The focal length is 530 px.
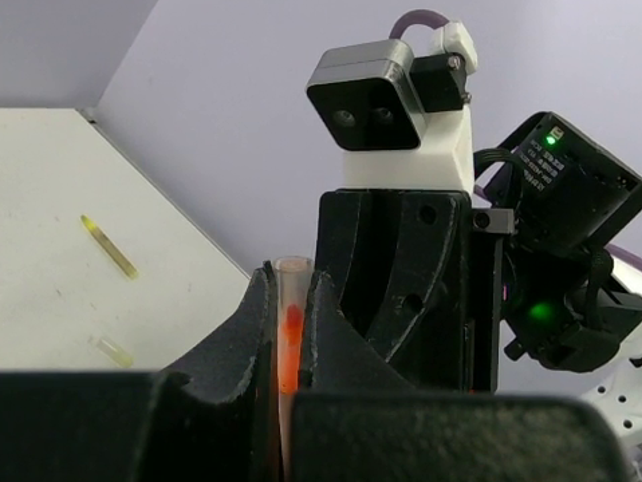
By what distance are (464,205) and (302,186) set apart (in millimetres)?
636

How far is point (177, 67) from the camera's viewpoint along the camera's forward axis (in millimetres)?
841

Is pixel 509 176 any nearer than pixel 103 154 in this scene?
Yes

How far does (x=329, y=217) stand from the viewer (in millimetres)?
215

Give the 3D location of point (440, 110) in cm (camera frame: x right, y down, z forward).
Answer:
(4.8, -5.3, 20.9)

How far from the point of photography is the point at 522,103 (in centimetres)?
70.1

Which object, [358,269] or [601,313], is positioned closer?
[358,269]

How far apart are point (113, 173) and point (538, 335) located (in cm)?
66.8

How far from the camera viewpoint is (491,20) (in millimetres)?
689

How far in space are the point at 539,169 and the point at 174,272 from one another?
1.806 feet

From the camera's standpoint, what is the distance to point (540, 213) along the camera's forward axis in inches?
9.99

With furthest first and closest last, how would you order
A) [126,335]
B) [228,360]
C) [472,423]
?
1. [126,335]
2. [228,360]
3. [472,423]

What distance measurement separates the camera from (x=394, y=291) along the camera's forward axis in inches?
7.48

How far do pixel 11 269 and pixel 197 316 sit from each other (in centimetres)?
22.0

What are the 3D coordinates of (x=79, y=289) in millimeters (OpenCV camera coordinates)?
(-263, 53, 573)

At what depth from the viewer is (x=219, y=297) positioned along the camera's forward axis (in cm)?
72.9

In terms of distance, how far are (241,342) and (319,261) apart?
11.8cm

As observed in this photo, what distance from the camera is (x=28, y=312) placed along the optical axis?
1.672 ft

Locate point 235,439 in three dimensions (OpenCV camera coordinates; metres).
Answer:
(-0.008, 0.018, 0.049)

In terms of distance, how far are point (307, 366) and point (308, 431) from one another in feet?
0.170

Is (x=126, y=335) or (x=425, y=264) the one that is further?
(x=126, y=335)

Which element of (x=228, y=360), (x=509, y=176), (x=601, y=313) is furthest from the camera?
(x=601, y=313)

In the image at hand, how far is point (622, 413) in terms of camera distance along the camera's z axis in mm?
469
